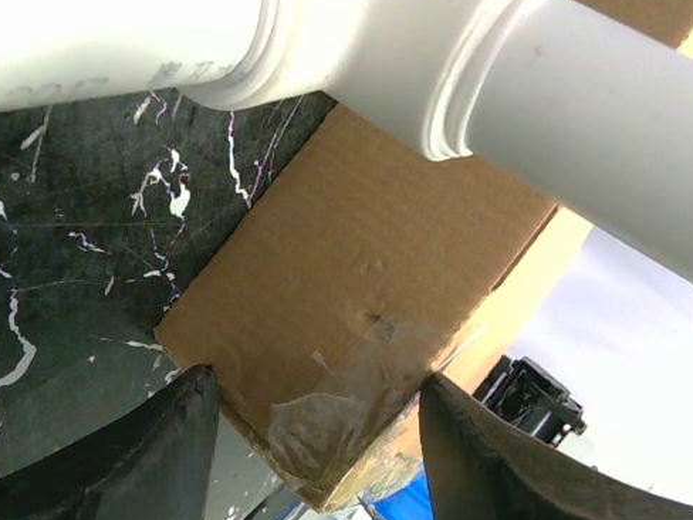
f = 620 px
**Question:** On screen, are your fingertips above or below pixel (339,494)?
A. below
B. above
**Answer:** B.

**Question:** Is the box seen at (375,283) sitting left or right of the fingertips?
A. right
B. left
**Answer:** A.

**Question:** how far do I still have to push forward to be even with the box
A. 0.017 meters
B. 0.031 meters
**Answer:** A.

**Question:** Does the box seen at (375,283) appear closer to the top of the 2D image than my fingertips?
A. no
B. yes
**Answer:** B.

